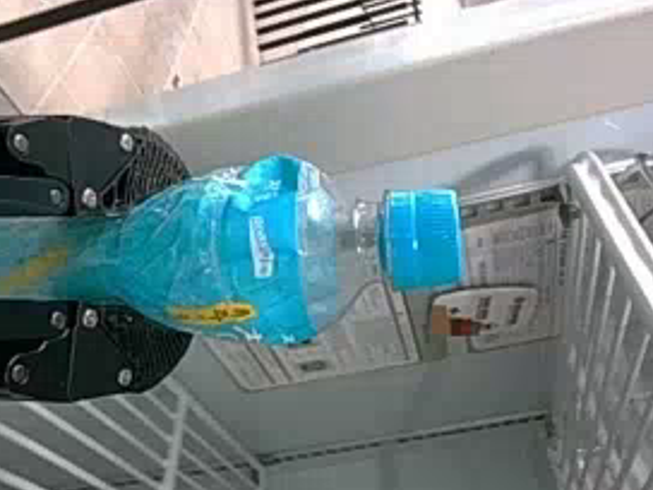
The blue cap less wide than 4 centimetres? yes
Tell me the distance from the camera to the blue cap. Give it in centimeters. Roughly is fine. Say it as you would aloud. eleven centimetres
